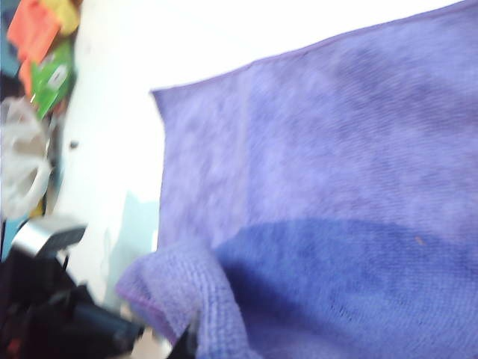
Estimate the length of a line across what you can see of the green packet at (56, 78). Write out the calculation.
Real size ~ 8.6 cm
Edges: (31, 79), (73, 78)
Size in pixels = sqrt((73 - 31)**2 + (79 - 78)**2) = 42 px
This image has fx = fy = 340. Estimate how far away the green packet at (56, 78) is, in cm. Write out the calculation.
Distance from the camera = focal length * real size / size in pixels = 340 * 8.6 / 42 = 69.6 cm
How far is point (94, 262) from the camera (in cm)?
51.8
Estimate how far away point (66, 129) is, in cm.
71.2
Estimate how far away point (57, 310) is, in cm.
29.4
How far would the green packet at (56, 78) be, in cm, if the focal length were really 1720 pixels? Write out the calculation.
Distance from the camera = focal length * real size / size in pixels = 1720 * 8.6 / 42 = 352.2 cm
